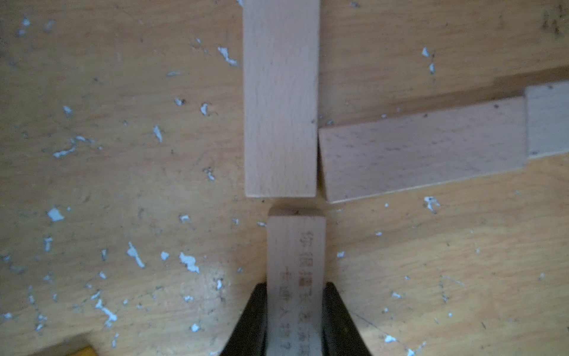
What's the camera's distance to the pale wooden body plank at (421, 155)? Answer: Estimated at 82 mm.
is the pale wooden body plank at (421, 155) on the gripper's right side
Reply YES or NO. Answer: YES.
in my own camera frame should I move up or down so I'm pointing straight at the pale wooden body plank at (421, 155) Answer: That's a move up.
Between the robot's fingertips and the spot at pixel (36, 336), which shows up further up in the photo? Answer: The robot's fingertips are further up in the photo.
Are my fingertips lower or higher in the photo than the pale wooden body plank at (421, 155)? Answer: The fingertips are lower in the photo.
